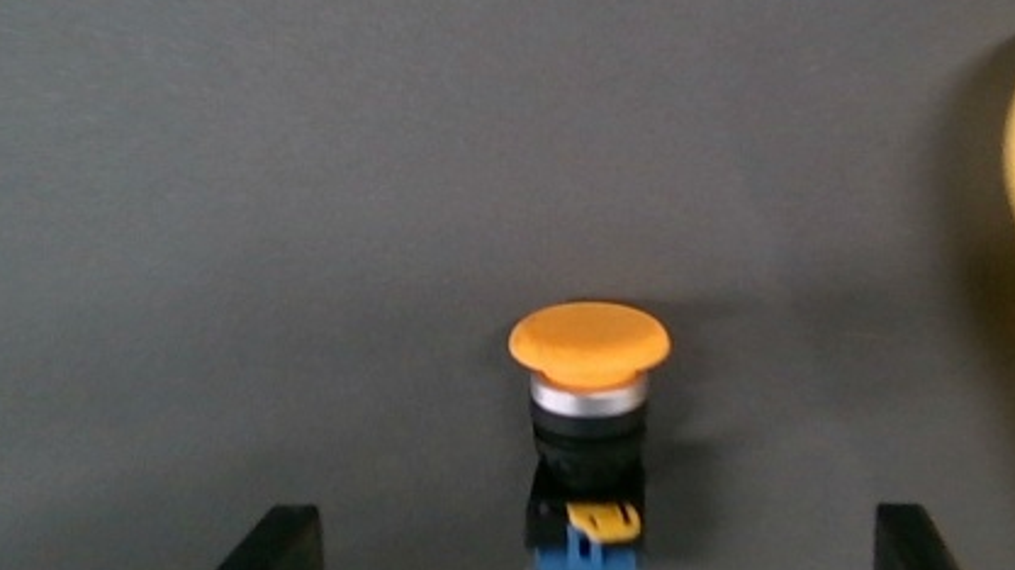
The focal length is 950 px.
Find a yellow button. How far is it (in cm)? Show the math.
Location: (590, 347)
Edges: (509, 347), (670, 347)
Apparent span = 670 − 509 = 161 px
Actual span ≈ 3.9 cm
Depth = focal length × actual span ÷ apparent span = 950 × 3.9 ÷ 161 = 23.0 cm
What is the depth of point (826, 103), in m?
0.24
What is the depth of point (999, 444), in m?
0.26
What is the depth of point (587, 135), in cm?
23.9
